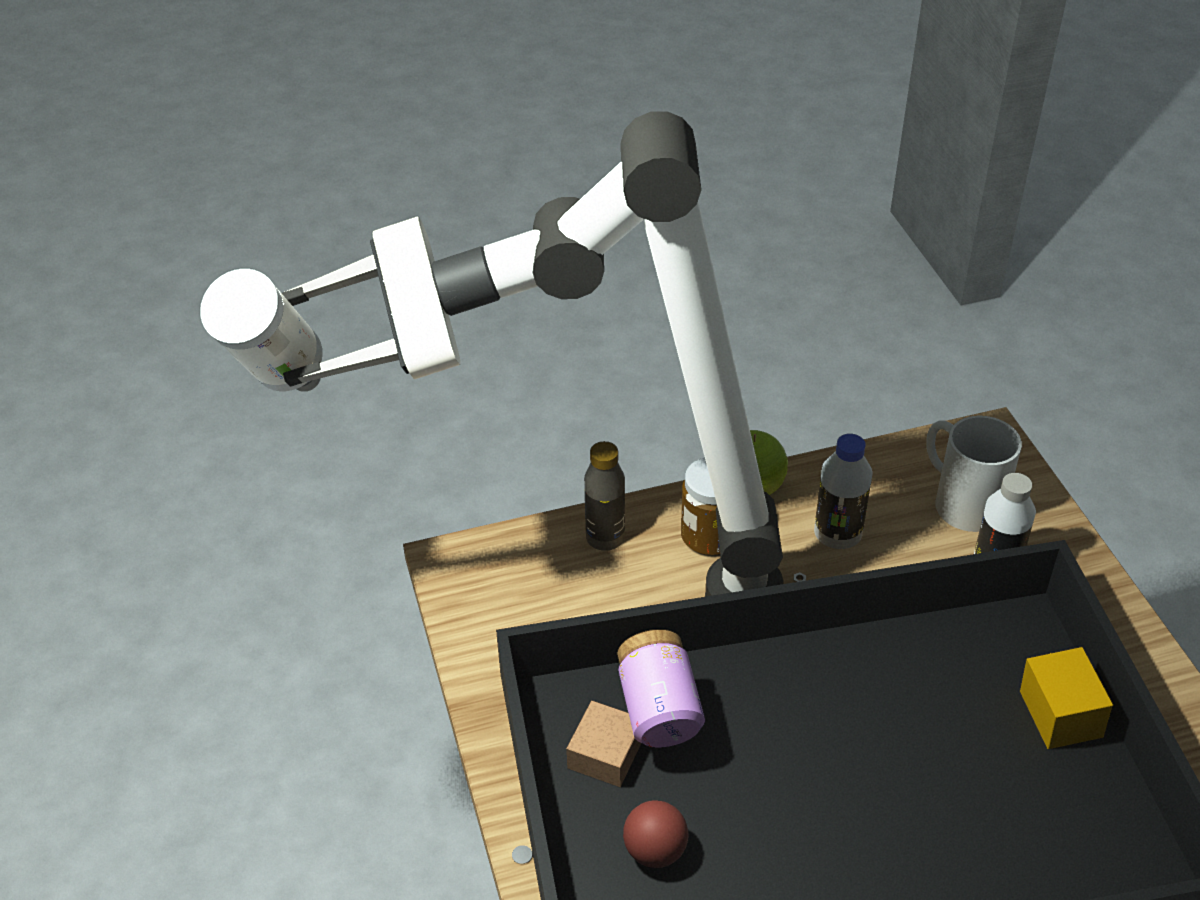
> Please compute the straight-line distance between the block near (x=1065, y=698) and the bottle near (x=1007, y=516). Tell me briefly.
I get 0.7ft.
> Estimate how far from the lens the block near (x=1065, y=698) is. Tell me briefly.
Depth: 4.7ft.
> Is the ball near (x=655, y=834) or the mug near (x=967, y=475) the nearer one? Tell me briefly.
That's the ball.
